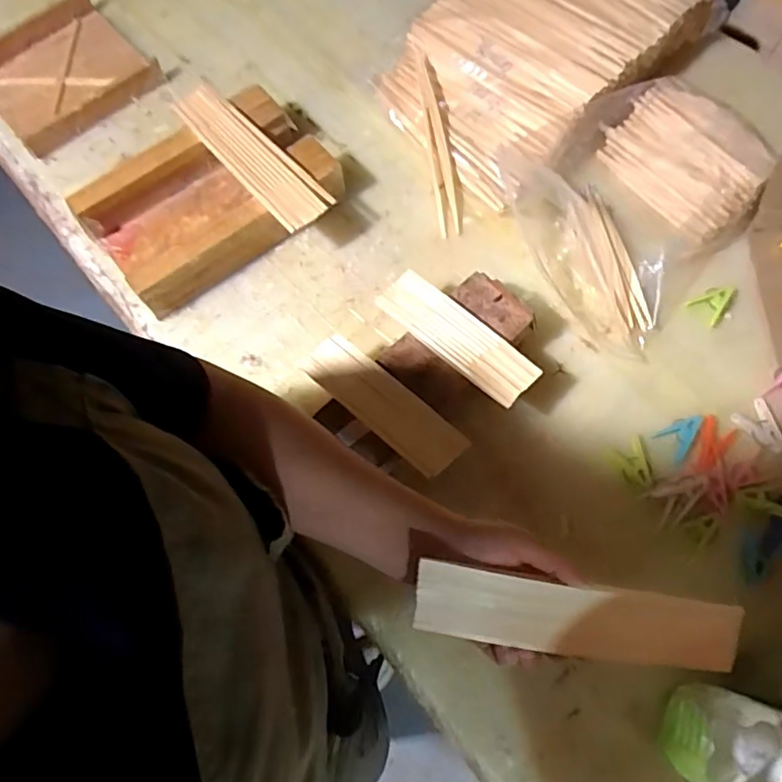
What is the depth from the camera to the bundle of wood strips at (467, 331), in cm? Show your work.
Opposite edges: (390, 286), (525, 390)
Actual span parallel to the image plane ≈ 17.3 cm
Span in pixels = √((525 - 390)² + (390 - 286)²) = 170 px
Focal length ≈ 580 px
Depth = focal length × actual span / span in pixels = 580 × 17.3 / 170 = 59.0 cm
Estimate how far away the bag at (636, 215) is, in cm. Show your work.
Opposite edges: (540, 271), (757, 131)
Actual span parallel to the image plane ≈ 29.9 cm
Span in pixels = √((757 - 540)² + (271 - 131)²) = 258 px
Depth = focal length × actual span / span in pixels = 580 × 29.9 / 258 = 67.2 cm
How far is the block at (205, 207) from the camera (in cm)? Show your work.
Opposite edges: (109, 257), (311, 125)
Actual span parallel to the image plane ≈ 28.6 cm
Span in pixels = √((311 - 109)² + (257 - 125)²) = 241 px
Depth = focal length × actual span / span in pixels = 580 × 28.6 / 241 = 68.8 cm
